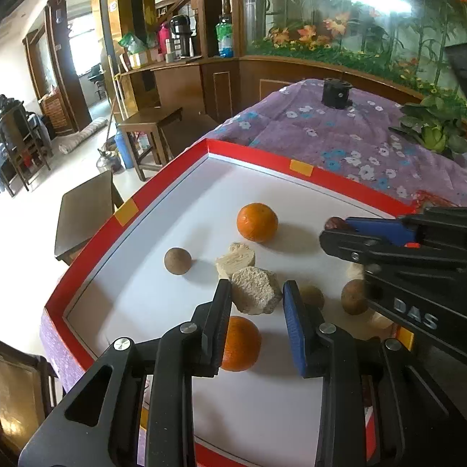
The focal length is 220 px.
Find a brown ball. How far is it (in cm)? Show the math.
Pixel: (177, 260)
Endpoints: (167, 250), (188, 271)
Size in the image = √((188 − 167)² + (271 − 250)²) = 30 px
Real size ≈ 2.2 cm
Distance from the camera = focal length × real size / size in the image = 220 × 2.2 / 30 = 16.1 cm
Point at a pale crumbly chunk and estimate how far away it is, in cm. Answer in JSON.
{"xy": [255, 290], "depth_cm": 11.6}
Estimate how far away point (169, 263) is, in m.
0.154
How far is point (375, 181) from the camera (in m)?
0.254
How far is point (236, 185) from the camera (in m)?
0.235
